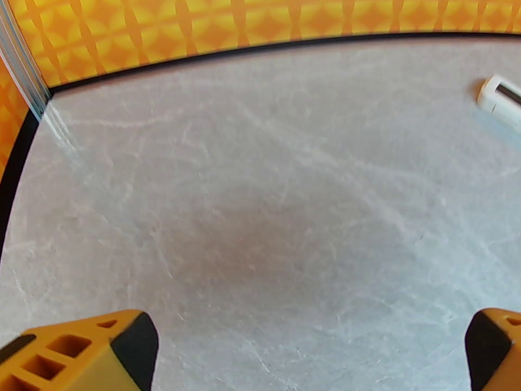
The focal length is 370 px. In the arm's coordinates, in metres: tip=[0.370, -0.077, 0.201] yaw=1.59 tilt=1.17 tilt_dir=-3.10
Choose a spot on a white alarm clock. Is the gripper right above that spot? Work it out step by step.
White alarm clock: at (514, 106)
Where the gripper would land: (297, 373)
Gap right in the image: about 0.264 m
Gap up in the image: about 0.253 m
Image right, in the arm's axes = (cos(yaw), sin(yaw)) = (cos(1.59), sin(1.59)) = (-0.019, 1.000)
Image up, in the arm's axes = (-sin(yaw), cos(yaw)) = (-1.000, -0.019)
Move = gap right * image right + gap up * image up = 0.264 * (-0.019, 1.000) + 0.253 * (-1.000, -0.019) = (-0.258, 0.259) m
New position = tip + move = (0.370, -0.077) + (-0.258, 0.259) = (0.112, 0.182) m
Length of the move = sqrt((-0.258)^2 + 0.259^2) = 0.366 m
Lined up (within 0.02 m)? 0.366 >= 0.02, so no
